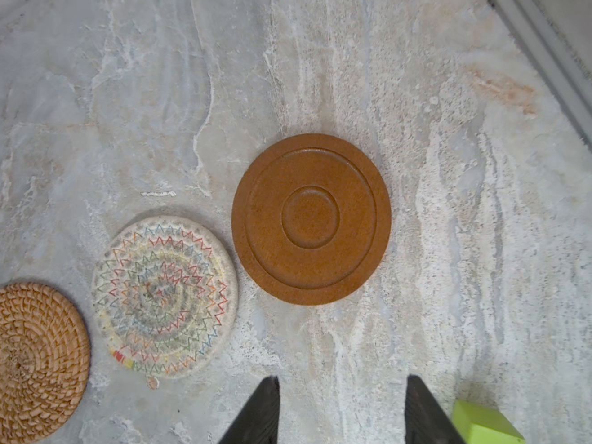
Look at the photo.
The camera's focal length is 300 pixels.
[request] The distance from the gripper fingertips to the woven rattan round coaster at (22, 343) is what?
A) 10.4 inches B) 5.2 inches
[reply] A) 10.4 inches
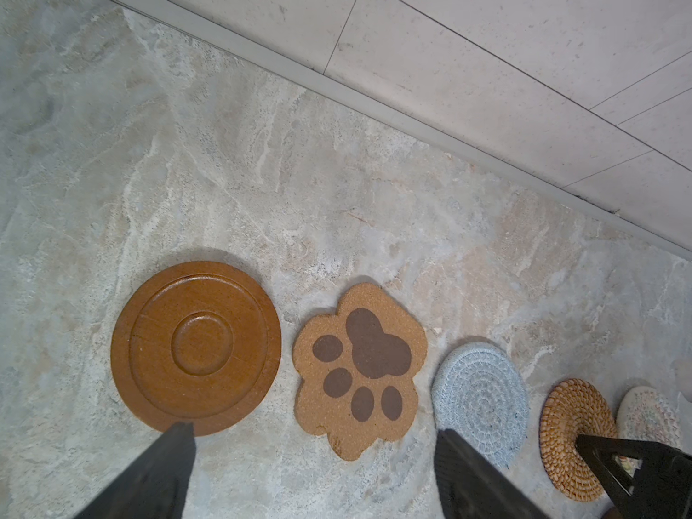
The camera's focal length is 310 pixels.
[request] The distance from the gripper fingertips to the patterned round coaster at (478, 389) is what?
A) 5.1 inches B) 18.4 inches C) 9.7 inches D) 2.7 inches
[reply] C) 9.7 inches
